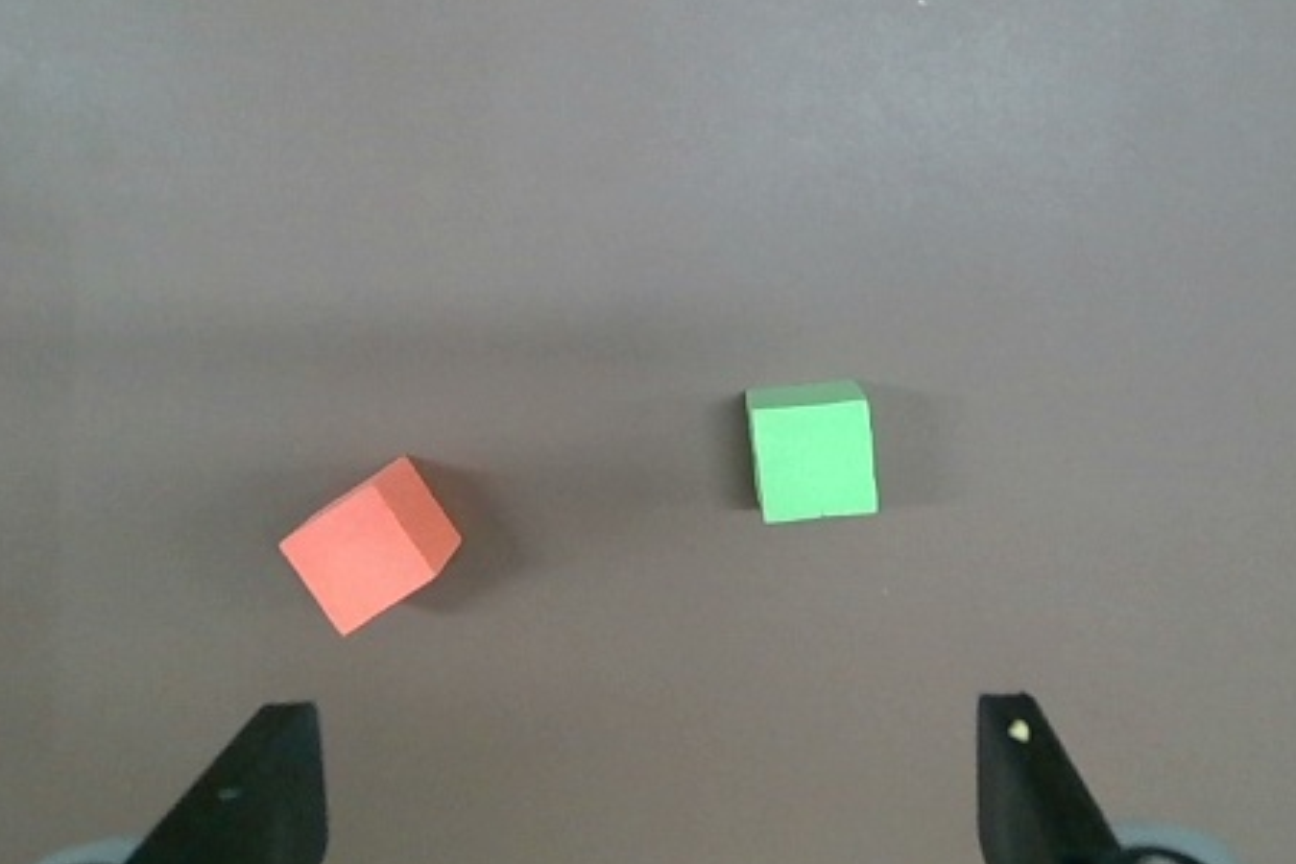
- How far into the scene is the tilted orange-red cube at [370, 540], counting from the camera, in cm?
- That's 57.6 cm.
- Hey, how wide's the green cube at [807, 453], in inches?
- Close to 2.6 in.
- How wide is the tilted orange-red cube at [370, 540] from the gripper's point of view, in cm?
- I'd say 7.9 cm.
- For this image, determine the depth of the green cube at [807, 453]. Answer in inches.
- Estimated at 22.1 in.
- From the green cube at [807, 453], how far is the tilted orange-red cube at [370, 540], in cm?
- roughly 23.1 cm
